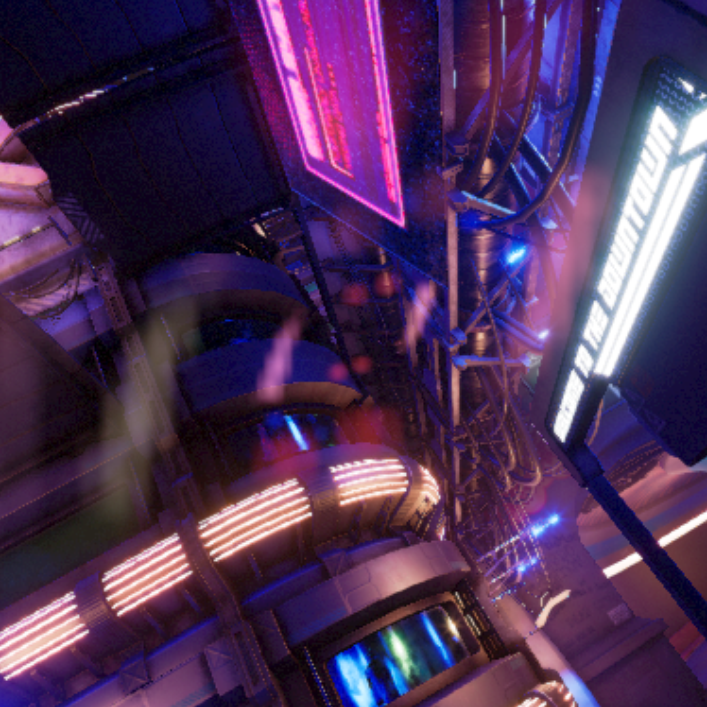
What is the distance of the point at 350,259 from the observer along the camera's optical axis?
1626 cm

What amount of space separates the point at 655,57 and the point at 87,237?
11.8 m

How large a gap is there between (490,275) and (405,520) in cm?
538

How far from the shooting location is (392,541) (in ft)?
38.2

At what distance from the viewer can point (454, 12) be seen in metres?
7.33

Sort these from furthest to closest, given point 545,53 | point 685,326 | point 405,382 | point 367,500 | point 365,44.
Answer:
point 405,382 > point 367,500 > point 545,53 > point 365,44 > point 685,326

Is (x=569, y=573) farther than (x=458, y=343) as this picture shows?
Yes

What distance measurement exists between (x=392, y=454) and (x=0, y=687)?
7883 mm

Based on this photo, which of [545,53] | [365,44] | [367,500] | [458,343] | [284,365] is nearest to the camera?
[365,44]

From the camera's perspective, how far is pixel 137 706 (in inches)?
379

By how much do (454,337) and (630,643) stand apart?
2233 centimetres

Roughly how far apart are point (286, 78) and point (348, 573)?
8.36 m

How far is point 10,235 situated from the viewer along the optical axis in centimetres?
1392

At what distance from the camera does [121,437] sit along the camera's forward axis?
12052mm

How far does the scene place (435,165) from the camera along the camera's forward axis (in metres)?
8.58

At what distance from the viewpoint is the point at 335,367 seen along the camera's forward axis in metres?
14.5

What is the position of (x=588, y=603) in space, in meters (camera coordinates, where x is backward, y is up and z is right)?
(-28.79, -11.76, 11.11)

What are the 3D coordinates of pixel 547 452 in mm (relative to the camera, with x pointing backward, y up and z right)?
(-32649, -5298, 10452)

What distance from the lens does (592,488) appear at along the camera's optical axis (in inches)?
266

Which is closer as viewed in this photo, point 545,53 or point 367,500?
point 545,53

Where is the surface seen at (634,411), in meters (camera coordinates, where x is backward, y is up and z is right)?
(-4.92, -0.46, 2.29)

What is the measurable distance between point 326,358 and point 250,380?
7.88 ft

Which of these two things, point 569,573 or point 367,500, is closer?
point 367,500
